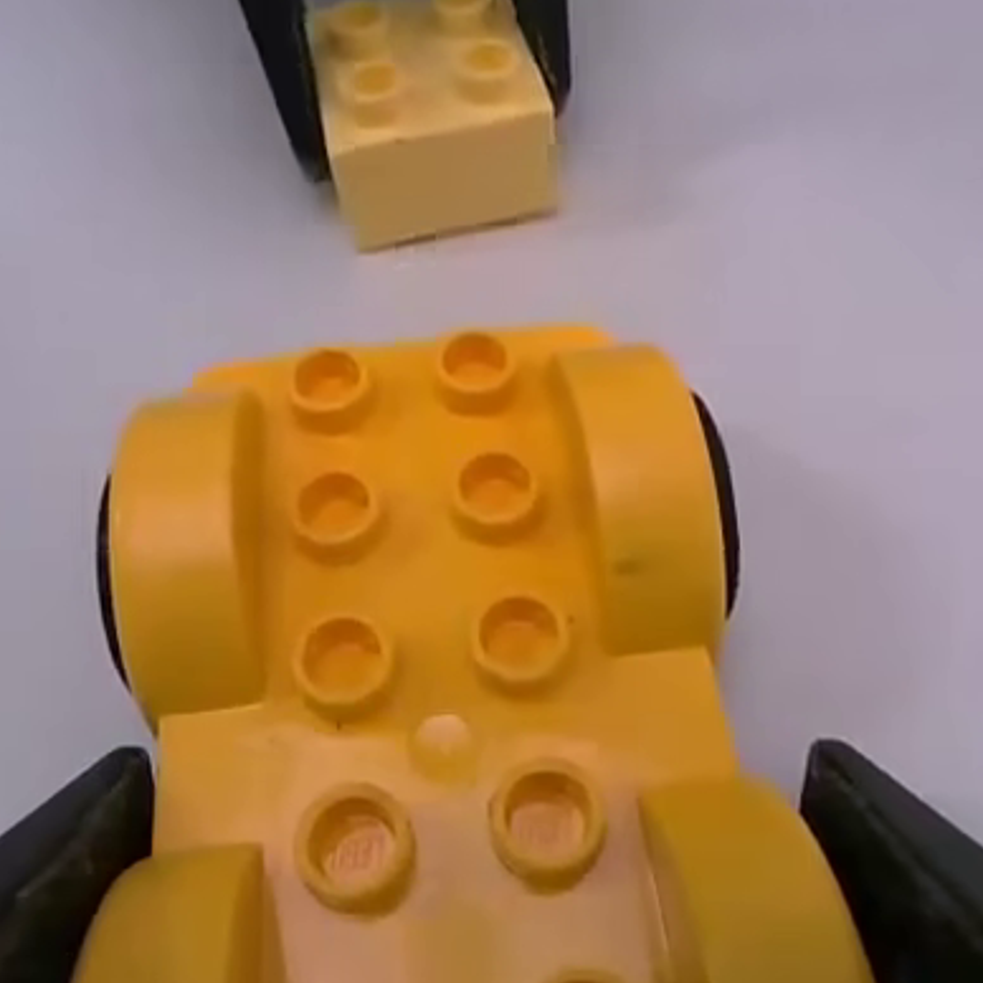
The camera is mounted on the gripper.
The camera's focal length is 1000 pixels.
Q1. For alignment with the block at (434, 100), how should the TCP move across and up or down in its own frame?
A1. Go 0.01m left and 0.05m up.

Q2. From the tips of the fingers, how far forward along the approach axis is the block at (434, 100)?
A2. The block at (434, 100) is 0.08m ahead.

